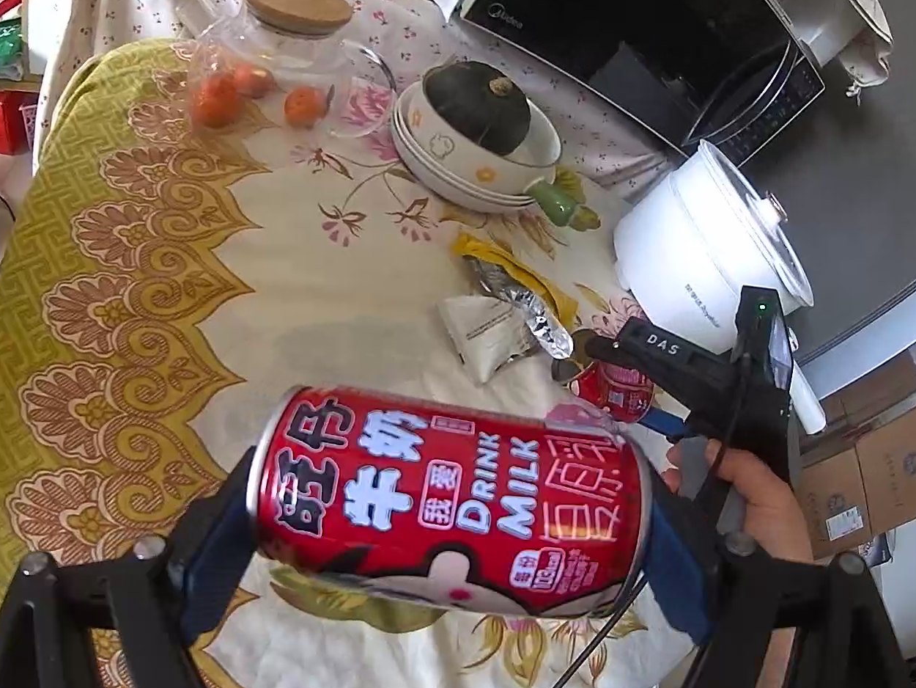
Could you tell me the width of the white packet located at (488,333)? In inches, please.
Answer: 2.3 in.
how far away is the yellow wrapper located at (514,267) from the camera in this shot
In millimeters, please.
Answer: 356 mm.
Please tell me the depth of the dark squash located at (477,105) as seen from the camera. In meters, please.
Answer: 0.340 m.
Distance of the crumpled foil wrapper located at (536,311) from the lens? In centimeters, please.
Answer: 33.6 cm.
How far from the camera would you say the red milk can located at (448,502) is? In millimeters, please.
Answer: 89 mm.
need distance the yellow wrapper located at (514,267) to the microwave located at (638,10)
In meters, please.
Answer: 0.315 m.
